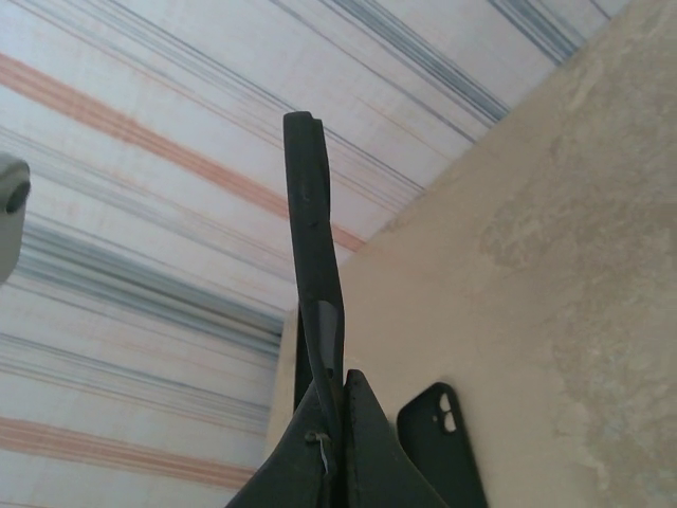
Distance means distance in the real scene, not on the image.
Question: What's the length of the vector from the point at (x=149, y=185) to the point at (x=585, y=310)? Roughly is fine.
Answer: I'd say 528 millimetres.

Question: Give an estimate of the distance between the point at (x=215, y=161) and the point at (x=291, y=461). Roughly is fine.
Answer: Roughly 514 millimetres in a straight line.

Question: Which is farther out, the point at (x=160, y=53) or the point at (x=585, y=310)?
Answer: The point at (x=160, y=53) is more distant.

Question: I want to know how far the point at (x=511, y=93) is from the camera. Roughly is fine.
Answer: Approximately 439 millimetres.

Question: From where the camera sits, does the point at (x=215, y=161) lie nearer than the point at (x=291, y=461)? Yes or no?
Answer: No.

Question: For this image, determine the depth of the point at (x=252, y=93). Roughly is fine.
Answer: I'd estimate 458 millimetres.

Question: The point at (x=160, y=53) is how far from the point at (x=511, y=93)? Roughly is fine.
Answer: It comes to 370 millimetres.

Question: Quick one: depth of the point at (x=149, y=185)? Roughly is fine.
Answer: The camera is 567 millimetres from the point at (x=149, y=185).

